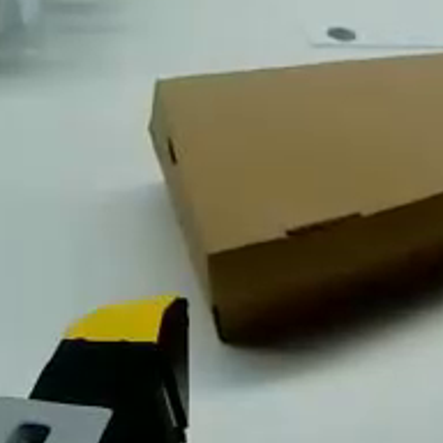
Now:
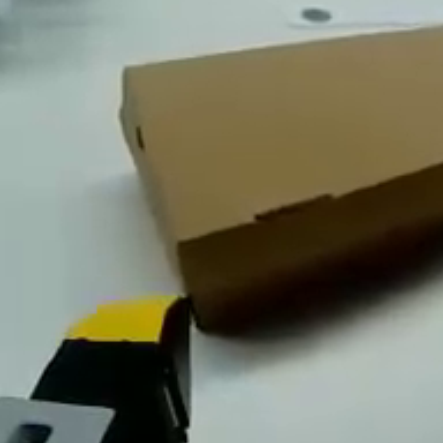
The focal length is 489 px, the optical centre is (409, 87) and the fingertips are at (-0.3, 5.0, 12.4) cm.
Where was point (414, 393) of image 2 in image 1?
[430, 408]
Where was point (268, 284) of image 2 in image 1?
[293, 299]
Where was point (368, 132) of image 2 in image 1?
[393, 153]
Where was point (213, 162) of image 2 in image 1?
[242, 178]
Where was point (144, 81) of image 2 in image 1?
[174, 95]
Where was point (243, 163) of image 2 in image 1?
[272, 180]
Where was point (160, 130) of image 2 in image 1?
[190, 143]
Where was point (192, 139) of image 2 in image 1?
[222, 153]
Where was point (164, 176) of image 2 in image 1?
[194, 189]
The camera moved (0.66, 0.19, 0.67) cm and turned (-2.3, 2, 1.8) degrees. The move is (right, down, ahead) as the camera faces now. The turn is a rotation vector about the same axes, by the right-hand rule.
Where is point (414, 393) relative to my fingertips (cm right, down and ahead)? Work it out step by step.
Match in image 1: (430, 408)
Lens distortion: too large to triangulate
Depth: about 23.5 cm
Right of the camera: about 0.2 cm
Down from the camera: about 17.1 cm
Offset = (right, down, depth) - fingertips = (0.2, 17.1, 23.5) - (-0.3, 5.0, 12.4) = (0.5, 12.1, 11.1) cm
Between the fingers? no
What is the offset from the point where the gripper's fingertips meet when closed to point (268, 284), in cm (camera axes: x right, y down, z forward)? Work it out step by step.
Match in image 1: (293, 299)
Lens distortion: too large to triangulate
Depth: about 24.6 cm
Right of the camera: about -7.8 cm
Down from the camera: about 10.9 cm
Offset = (right, down, depth) - fingertips = (-7.8, 10.9, 24.6) - (-0.3, 5.0, 12.4) = (-7.5, 5.9, 12.2) cm
Between the fingers? no
